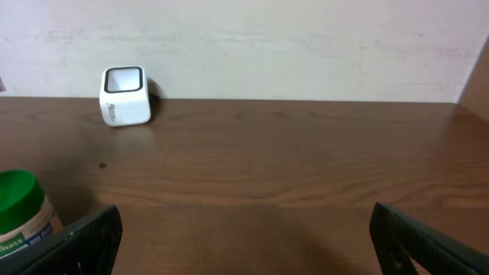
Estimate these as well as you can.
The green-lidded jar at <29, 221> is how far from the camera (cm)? 21.0 centimetres
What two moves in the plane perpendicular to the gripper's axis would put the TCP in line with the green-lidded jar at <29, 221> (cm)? left: 18.3 centimetres, down: 8.2 centimetres
